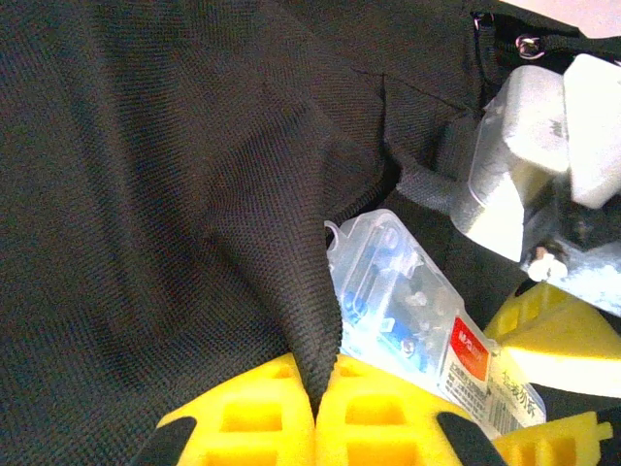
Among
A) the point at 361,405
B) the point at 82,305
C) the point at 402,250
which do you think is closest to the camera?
the point at 361,405

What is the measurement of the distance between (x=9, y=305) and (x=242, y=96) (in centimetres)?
9.0

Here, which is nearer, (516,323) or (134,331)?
(134,331)

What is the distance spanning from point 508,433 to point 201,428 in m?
0.095

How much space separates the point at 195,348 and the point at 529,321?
0.110 m

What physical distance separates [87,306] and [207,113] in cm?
6.7

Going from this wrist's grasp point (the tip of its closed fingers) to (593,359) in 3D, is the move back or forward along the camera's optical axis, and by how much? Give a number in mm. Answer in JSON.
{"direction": "forward", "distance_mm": 31}

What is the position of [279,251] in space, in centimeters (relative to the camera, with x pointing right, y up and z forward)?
(-0.7, -0.5, 9.2)

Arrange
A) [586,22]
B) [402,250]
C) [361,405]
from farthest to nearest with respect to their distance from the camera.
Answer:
1. [586,22]
2. [402,250]
3. [361,405]

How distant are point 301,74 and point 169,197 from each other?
0.078m

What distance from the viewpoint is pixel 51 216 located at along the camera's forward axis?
9.3cm

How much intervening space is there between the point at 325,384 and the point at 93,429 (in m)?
0.051

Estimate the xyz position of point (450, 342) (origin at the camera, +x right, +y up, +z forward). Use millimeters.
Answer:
(43, -34, 117)

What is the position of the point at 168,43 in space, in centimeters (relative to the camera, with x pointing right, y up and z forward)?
(-4.5, 5.9, 11.9)

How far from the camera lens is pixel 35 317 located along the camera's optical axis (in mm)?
86

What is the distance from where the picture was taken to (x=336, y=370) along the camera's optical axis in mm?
81

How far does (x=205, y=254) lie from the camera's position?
106 millimetres

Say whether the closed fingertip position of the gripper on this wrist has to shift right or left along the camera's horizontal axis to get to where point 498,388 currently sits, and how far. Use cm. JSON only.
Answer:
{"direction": "right", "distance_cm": 5.9}

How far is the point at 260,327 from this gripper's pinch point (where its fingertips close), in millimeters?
18

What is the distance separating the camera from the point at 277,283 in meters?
0.089

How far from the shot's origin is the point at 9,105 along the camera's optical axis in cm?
9.1

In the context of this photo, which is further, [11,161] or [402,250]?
[402,250]

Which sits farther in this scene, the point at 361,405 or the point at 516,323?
the point at 516,323

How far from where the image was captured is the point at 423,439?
0.057 metres

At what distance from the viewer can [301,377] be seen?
0.077m

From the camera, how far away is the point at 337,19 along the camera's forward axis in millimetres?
183

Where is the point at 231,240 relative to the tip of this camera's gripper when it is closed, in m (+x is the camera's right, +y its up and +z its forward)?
(-0.022, 0.033, 0.006)
